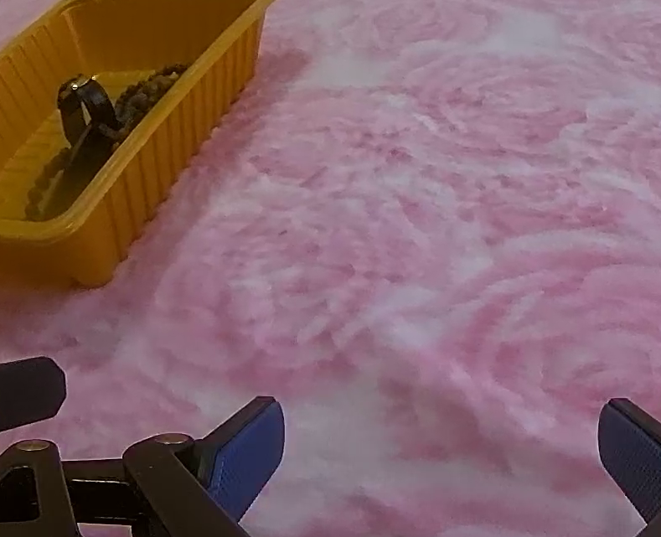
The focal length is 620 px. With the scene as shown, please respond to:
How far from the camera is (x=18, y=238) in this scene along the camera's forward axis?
24.9 cm

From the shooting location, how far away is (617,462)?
114 mm

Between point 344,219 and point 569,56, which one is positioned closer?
point 344,219

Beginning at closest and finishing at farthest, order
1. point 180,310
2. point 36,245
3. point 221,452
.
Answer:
point 221,452
point 36,245
point 180,310

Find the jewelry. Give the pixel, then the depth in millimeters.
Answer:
(86,121), 319 millimeters

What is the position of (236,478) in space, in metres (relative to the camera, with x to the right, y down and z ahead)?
(-0.017, 0.036, 0.103)

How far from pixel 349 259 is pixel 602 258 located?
10.9 centimetres

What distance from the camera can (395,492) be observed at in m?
0.196

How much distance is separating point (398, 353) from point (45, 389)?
4.99 inches

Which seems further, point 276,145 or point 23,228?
point 276,145

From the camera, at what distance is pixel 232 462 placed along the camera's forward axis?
10.2 centimetres

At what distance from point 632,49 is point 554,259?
0.688ft

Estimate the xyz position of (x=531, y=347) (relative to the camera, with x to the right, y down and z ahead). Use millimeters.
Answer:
(73, 29, 220)

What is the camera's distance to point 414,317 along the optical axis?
0.799ft

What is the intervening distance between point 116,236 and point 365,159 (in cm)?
13.5

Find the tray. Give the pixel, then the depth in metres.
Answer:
(175, 164), 0.338 metres

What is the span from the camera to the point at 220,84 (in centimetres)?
36.4

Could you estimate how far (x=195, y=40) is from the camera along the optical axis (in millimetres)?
440

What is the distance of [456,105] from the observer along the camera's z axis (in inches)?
13.93
